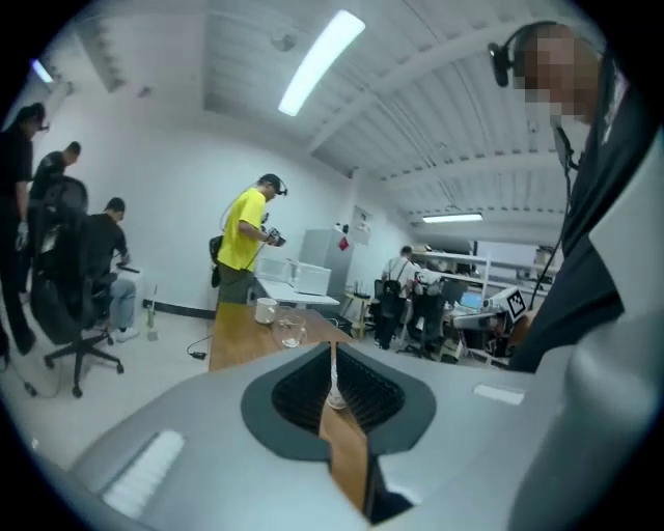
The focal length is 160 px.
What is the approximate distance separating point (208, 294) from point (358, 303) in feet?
7.460

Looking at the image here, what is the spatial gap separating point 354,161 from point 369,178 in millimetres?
463

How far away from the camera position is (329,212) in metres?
2.498

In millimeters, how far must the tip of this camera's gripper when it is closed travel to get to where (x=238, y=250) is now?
1132

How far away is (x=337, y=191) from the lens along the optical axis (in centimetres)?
256.2

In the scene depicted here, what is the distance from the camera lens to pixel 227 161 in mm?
1556

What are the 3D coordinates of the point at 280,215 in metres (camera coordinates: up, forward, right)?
(0.648, 2.058, -0.722)

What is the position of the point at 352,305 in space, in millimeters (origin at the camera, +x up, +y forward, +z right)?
(-737, 2545, 330)

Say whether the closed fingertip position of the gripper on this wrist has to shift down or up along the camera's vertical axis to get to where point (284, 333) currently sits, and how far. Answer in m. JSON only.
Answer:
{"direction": "down", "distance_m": 0.210}

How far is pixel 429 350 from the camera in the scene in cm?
220.2

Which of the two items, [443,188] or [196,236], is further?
[443,188]

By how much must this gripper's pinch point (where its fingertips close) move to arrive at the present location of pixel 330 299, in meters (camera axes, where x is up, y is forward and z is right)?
(-0.296, 1.309, -0.028)

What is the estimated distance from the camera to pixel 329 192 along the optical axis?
8.076 ft

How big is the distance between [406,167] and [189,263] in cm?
343.6

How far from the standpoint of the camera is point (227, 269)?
0.999 m

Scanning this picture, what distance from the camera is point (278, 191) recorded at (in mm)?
1284

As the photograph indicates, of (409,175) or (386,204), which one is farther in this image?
(386,204)

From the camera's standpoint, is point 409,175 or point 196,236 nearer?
point 196,236

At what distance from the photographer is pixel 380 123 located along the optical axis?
153.8cm

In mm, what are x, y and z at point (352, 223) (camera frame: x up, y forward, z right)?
(644, 2561, 330)

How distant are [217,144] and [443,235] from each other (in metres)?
4.787

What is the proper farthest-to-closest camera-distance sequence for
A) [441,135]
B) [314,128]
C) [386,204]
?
[386,204], [314,128], [441,135]

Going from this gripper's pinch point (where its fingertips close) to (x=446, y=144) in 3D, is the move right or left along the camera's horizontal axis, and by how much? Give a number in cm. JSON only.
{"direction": "right", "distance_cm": 147.5}

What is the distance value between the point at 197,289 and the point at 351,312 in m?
2.275

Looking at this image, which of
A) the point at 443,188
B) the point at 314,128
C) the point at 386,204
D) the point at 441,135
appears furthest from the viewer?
the point at 386,204

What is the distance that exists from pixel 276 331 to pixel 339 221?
2.286 metres

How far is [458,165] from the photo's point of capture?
5.428 feet
